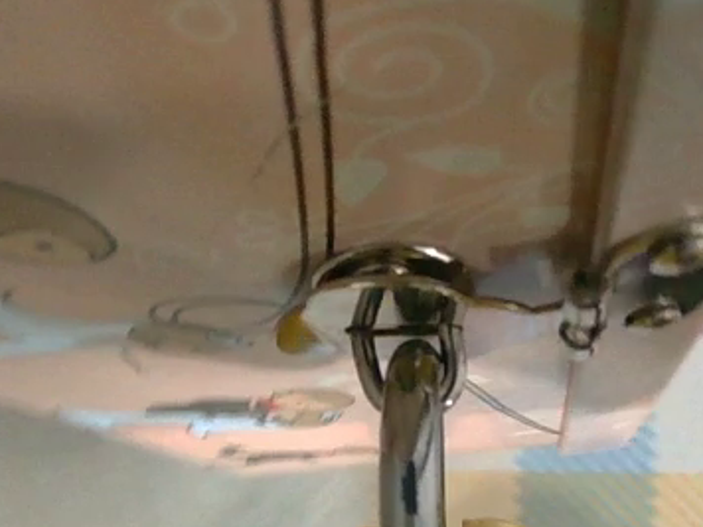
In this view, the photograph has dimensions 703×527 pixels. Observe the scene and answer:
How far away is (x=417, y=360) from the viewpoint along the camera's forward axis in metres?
0.072

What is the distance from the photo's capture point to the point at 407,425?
0.228 feet

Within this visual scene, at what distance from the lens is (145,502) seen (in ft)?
0.581

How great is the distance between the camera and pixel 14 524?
5.29 inches

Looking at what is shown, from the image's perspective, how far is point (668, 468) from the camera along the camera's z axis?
48.3cm

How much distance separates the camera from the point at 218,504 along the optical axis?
0.711ft

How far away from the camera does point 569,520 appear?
494 mm

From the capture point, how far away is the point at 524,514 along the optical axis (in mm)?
501
